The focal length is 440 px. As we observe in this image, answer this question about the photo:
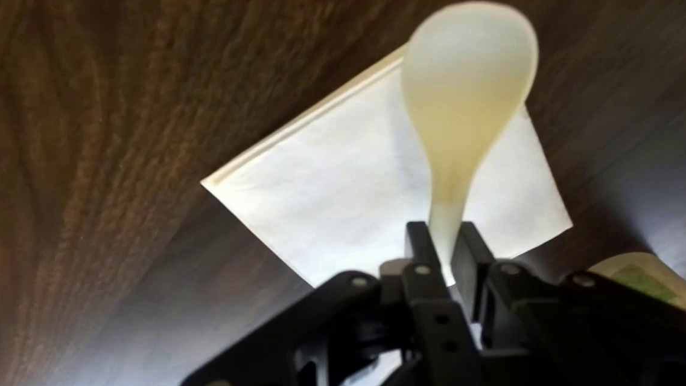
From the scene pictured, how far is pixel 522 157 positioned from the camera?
190 mm

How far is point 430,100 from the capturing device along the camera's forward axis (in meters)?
0.162

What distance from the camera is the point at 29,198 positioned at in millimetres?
177

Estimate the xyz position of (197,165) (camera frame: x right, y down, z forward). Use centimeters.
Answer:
(-5.7, -1.1, 17.6)

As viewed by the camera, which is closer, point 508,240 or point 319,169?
point 319,169

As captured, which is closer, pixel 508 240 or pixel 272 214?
pixel 272 214

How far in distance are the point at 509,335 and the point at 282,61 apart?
0.371 ft

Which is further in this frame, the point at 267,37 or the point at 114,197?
the point at 114,197

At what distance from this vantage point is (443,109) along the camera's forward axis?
0.161 metres

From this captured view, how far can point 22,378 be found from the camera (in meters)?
0.240

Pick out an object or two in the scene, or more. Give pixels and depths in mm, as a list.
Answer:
- white spoon (465,81): 158 mm
- folded white paper (343,196): 192 mm

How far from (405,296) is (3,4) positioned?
0.480 feet

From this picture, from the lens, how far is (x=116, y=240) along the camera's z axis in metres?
0.193

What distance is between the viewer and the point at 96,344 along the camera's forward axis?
0.758ft

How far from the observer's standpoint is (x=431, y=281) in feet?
0.397

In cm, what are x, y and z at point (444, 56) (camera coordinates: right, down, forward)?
(3.6, -4.8, 15.8)

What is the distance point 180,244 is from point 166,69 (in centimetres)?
8.0

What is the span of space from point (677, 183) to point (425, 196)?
0.127 metres
